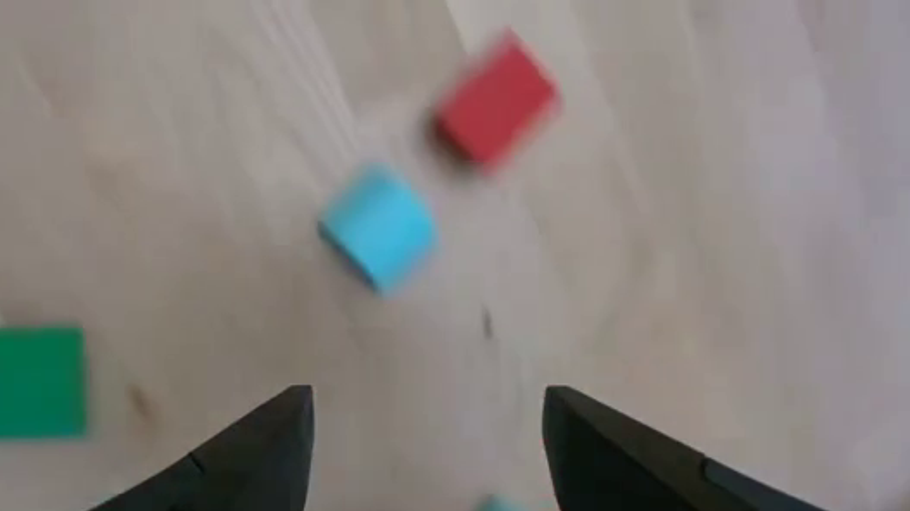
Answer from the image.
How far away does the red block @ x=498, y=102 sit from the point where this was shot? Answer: Approximately 18.9 centimeters.
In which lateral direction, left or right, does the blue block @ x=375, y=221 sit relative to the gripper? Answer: Left!
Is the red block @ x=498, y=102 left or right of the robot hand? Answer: My answer: right.
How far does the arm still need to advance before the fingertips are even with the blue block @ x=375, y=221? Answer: 9.2 centimeters or so.
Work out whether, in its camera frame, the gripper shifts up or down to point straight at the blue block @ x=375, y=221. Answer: It's up.
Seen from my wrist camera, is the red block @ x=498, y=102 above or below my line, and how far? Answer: I'd say 5.5 centimeters up.
